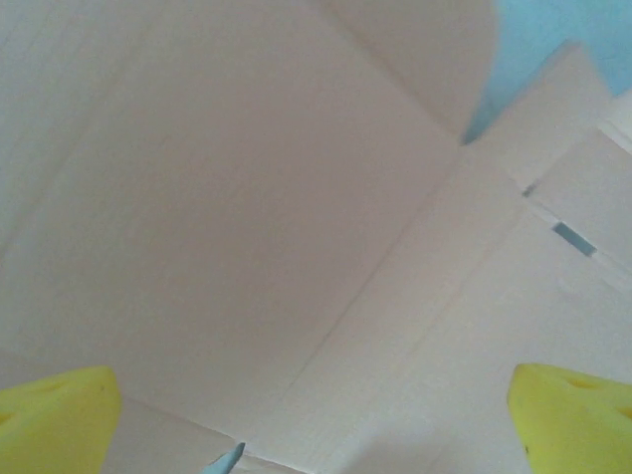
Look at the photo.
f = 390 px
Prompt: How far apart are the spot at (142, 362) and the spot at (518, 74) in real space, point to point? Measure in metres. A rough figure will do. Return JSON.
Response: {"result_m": 0.20}

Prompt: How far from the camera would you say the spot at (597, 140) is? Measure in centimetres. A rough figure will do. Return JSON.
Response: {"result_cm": 21}

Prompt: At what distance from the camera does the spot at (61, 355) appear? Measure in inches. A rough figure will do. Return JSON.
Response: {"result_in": 5}

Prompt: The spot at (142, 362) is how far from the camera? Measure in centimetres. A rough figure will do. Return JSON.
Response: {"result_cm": 13}

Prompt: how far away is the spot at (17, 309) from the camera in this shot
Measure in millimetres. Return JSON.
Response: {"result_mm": 118}

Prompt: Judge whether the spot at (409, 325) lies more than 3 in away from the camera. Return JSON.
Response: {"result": true}

